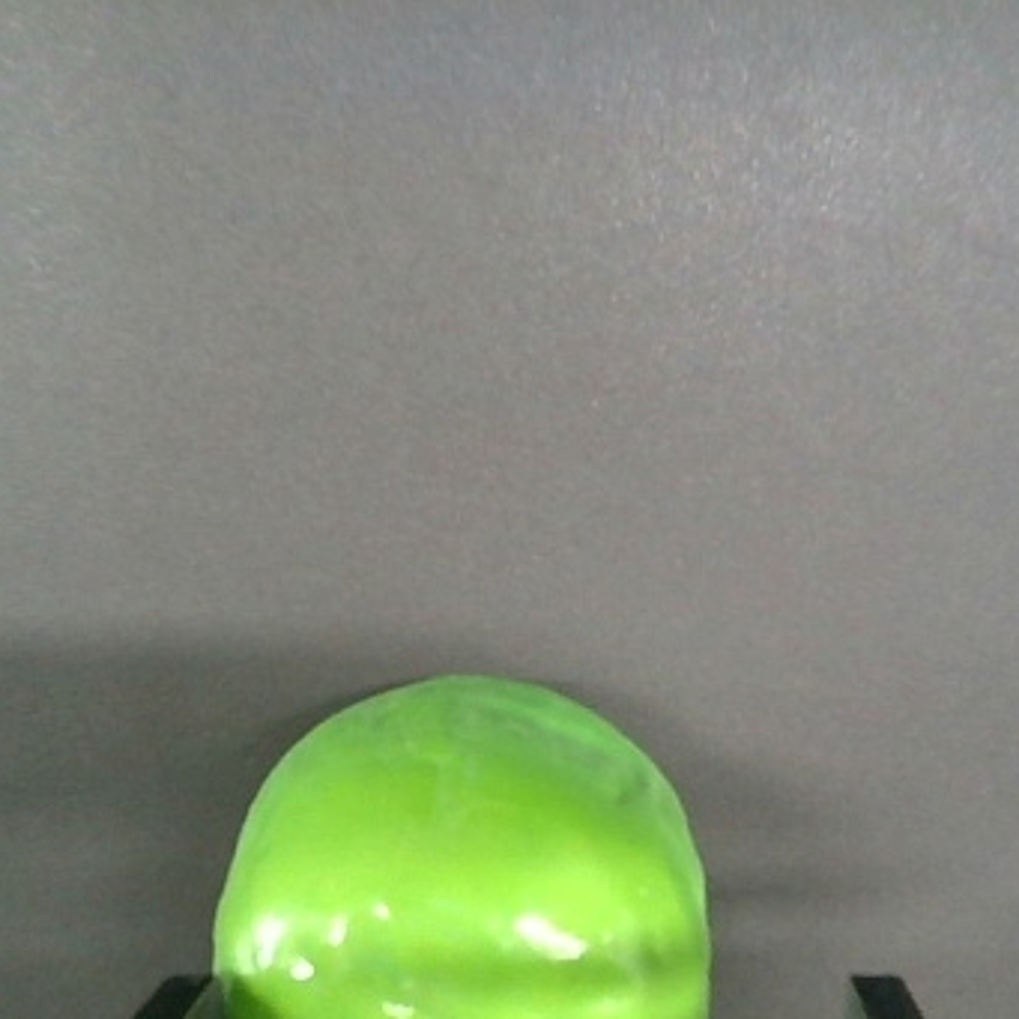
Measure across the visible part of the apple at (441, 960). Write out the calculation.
True size: about 6.6 cm
Endpoints: (213, 960), (712, 960)
Apparent size = 712 - 213 = 499 px
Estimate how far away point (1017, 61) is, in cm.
19.7
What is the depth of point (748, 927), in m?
0.217
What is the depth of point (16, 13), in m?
0.184
